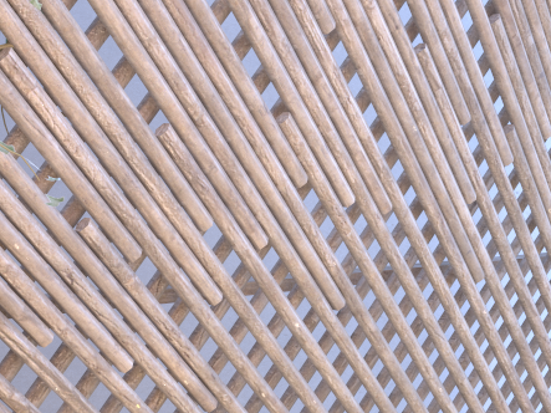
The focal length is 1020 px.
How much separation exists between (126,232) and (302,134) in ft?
1.62

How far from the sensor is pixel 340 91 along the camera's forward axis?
2339 millimetres

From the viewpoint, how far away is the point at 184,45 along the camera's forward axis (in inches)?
80.3

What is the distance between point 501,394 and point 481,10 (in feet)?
3.13

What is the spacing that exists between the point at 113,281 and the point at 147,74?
35 centimetres

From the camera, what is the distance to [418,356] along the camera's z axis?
261 cm

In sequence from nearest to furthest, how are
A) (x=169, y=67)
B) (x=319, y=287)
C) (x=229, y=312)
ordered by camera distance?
(x=169, y=67), (x=319, y=287), (x=229, y=312)

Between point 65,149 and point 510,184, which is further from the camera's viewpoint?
point 510,184

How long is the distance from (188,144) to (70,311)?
1.29ft

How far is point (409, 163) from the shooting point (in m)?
2.52

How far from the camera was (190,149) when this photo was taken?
2.08 metres

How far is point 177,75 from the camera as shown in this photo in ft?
6.66

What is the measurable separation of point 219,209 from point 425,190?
2.09ft

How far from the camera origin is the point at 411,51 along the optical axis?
2.48 meters

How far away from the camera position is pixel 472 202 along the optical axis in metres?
2.70

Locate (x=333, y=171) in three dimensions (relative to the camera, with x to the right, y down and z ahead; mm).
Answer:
(122, -63, 2340)

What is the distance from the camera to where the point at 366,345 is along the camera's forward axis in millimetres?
4244

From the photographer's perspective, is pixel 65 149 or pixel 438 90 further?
pixel 438 90

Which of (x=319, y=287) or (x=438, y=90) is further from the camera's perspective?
(x=438, y=90)

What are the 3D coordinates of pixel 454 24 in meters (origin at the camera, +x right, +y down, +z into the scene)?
(0.39, -0.37, 2.58)

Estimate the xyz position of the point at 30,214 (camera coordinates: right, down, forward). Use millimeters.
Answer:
(-412, 14, 1828)

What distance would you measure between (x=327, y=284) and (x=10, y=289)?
31.2 inches

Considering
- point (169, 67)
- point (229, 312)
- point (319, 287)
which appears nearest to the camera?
point (169, 67)
